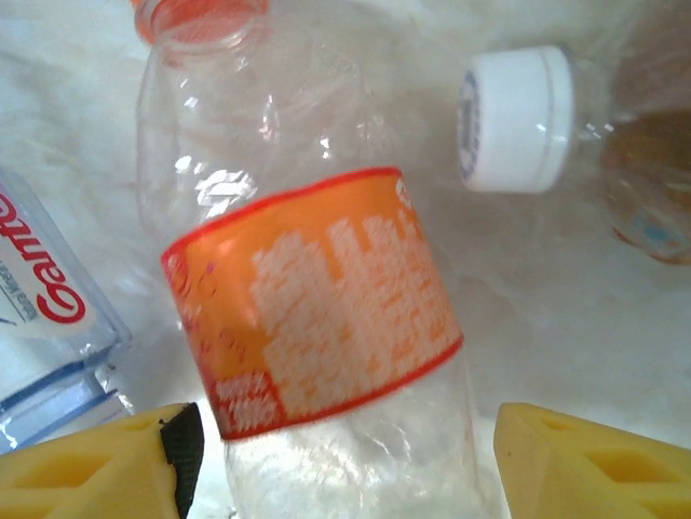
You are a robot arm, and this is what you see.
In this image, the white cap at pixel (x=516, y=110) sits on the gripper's right.
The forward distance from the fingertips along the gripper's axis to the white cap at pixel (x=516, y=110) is 18 mm.
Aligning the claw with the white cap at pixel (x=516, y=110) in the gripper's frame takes 33 mm right and 63 mm up.
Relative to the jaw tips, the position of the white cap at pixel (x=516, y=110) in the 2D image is higher.
